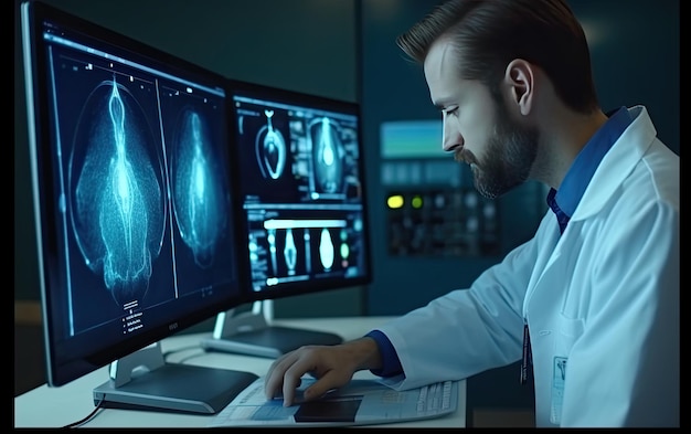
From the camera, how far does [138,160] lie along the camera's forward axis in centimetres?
104

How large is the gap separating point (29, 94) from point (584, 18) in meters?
1.87

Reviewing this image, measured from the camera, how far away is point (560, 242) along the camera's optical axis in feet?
3.50

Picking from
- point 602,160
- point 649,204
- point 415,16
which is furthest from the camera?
point 415,16

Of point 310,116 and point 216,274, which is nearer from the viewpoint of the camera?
point 216,274

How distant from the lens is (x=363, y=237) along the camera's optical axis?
66.1 inches

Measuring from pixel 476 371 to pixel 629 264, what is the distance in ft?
1.44

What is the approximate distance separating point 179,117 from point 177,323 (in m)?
0.35

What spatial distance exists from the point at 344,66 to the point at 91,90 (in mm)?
1457

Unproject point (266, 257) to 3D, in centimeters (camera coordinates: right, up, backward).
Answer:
(-16, -9, -145)

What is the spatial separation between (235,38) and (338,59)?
1.14 feet

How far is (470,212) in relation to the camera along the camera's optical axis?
2307 mm

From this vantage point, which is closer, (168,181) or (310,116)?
(168,181)

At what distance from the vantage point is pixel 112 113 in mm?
987

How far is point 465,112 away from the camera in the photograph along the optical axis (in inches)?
44.9

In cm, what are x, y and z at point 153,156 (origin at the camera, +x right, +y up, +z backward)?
(-30, 10, -109)

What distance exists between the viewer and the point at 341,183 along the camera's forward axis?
5.31 feet

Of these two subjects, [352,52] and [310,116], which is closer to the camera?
[310,116]

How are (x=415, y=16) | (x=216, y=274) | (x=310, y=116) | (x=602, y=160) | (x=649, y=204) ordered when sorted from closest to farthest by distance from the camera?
(x=649, y=204) < (x=602, y=160) < (x=216, y=274) < (x=310, y=116) < (x=415, y=16)

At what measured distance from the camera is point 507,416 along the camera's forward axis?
227 cm

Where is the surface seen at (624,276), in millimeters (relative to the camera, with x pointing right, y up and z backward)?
(352, -75, -878)

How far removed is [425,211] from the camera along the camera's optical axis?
234 centimetres

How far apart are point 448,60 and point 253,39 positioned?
1.31m
